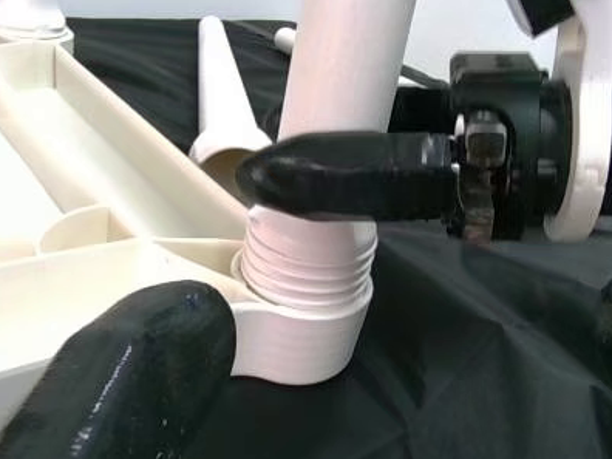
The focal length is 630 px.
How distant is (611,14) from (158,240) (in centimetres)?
15.9

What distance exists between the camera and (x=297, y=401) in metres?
0.208

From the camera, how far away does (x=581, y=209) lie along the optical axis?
181 mm

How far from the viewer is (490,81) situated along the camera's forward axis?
187mm

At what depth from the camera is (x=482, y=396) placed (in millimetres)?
220

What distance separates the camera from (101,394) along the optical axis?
0.065 meters

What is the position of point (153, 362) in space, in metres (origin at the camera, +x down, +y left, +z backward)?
(0.016, 0.018, -0.074)

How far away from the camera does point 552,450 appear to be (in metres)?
0.203

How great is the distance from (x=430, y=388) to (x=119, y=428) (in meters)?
0.173

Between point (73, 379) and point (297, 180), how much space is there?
0.353 ft

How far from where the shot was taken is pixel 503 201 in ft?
0.617

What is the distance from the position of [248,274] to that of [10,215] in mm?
99

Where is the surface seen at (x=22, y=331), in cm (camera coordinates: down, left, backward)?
(2.9, 7.9, -18.1)

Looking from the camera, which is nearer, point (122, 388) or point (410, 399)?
point (122, 388)

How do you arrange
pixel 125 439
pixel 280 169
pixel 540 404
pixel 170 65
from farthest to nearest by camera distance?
pixel 170 65
pixel 540 404
pixel 280 169
pixel 125 439

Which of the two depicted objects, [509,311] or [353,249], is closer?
[353,249]

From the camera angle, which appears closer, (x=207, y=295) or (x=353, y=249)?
(x=207, y=295)

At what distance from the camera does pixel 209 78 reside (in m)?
0.443

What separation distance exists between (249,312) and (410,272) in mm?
108

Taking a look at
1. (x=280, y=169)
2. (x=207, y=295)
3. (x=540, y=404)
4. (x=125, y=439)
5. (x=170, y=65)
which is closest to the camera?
(x=125, y=439)

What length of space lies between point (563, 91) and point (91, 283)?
0.157 metres

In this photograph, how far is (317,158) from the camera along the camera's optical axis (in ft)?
0.553

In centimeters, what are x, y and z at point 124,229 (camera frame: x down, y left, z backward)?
(0.0, 6.6, -23.5)
